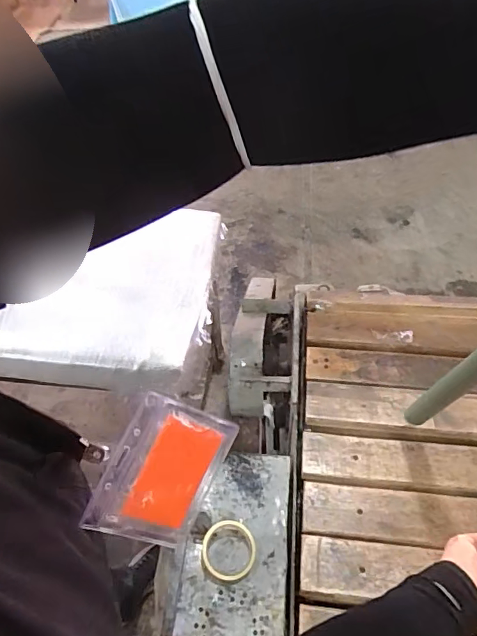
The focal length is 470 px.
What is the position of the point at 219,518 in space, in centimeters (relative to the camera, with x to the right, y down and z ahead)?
(-3.6, 37.9, 88.2)

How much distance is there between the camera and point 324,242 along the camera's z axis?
7.100 feet

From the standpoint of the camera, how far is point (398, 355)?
1023mm

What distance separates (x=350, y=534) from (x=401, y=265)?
1.498 m

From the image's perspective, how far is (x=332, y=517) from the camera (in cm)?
82.1

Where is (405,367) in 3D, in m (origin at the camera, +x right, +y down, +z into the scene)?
(0.358, 0.106, 0.999)

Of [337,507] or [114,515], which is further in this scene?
[337,507]

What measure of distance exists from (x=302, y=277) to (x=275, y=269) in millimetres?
131

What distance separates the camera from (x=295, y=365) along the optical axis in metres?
1.042

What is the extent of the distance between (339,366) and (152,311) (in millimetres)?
424

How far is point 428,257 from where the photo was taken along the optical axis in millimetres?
2078

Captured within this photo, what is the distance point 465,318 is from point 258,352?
1.603ft

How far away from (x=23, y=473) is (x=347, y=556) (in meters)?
0.676

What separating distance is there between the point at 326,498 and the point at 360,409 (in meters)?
0.194

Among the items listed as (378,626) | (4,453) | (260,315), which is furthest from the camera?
(260,315)

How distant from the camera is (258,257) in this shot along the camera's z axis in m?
2.209

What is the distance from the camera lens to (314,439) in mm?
919

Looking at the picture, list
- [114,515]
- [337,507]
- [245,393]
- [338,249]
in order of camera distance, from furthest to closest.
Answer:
[338,249] > [245,393] > [337,507] > [114,515]

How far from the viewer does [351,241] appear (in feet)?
7.123

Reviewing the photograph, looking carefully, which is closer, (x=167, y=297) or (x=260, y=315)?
(x=167, y=297)

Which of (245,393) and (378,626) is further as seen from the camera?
(245,393)

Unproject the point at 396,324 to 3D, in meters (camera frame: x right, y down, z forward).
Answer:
(0.370, 0.014, 1.092)

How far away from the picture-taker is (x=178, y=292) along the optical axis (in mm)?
1053
